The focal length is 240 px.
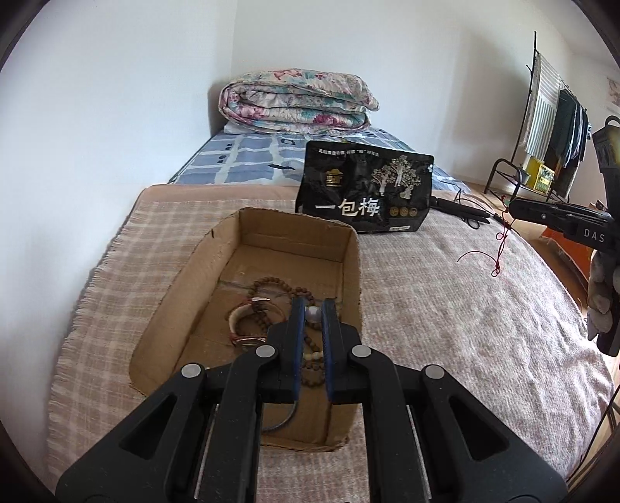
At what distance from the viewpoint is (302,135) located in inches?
40.28

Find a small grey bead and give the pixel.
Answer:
[313, 314]

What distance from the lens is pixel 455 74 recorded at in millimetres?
1243

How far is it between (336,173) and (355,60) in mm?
1399

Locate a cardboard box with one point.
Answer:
[351, 279]

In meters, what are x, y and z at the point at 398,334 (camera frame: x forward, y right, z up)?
(0.254, 0.103, -0.107)

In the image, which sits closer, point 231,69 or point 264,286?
point 264,286

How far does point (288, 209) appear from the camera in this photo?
444mm

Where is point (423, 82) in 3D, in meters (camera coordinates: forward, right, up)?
(1.305, 0.818, 1.173)

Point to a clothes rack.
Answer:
[550,128]

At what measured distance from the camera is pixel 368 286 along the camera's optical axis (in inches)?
12.31

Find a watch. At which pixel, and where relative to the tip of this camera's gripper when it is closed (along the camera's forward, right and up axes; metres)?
[252,321], offset (0.115, -0.064, -0.050)

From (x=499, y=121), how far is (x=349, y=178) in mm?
2261

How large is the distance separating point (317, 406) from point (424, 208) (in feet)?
1.201

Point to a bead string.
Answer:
[271, 284]

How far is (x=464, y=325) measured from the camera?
263 millimetres

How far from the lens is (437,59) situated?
3.859 ft

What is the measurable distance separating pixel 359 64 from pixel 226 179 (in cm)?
131.2

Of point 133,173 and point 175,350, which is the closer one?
point 175,350

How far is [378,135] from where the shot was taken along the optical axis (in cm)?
127.4

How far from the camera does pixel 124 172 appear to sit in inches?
13.77
